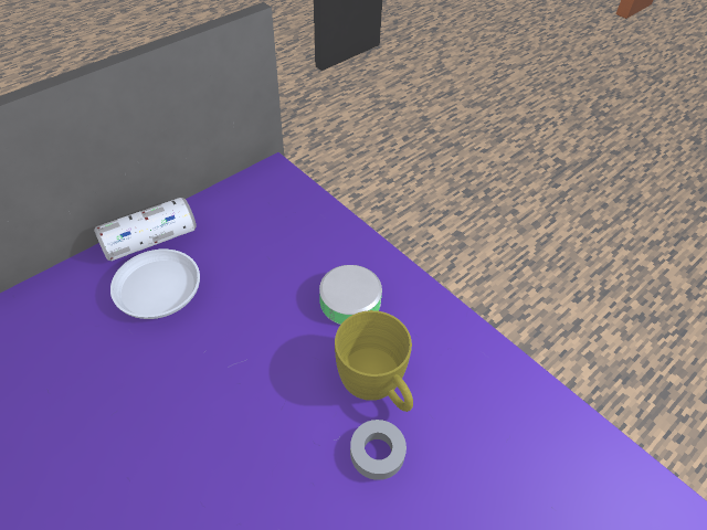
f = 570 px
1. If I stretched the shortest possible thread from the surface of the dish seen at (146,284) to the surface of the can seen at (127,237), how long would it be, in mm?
approx. 10 mm
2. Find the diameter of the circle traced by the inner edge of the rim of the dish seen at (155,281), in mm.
approx. 114 mm
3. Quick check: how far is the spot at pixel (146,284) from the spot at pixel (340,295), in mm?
approx. 278 mm
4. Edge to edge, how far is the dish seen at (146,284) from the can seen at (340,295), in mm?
approx. 168 mm
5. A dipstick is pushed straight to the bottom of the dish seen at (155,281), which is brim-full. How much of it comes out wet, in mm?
approx. 14 mm
